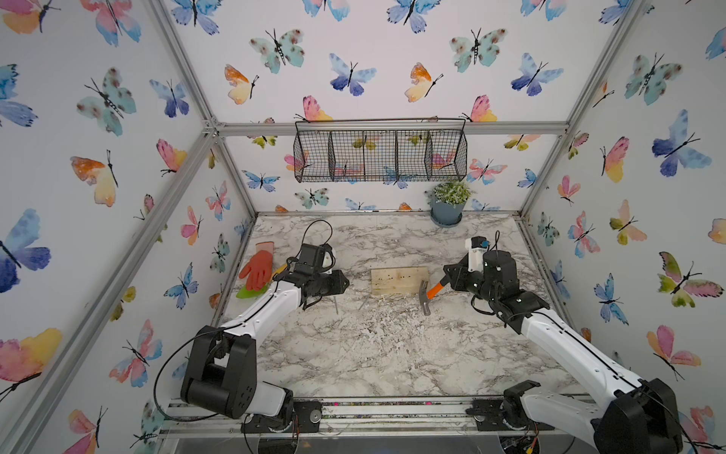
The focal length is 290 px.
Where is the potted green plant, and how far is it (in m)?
(450, 198), 1.091 m
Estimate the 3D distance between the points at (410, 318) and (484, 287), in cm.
33.0
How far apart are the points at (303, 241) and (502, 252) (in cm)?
47.1
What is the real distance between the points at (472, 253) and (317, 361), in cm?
54.8
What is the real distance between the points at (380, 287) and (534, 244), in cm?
69.7
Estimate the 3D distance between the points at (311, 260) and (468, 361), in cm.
55.6
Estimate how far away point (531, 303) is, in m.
0.579
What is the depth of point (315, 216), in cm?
123.1
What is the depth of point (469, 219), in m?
1.216
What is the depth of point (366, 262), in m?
1.073
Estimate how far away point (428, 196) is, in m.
1.229
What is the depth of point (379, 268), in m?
1.061
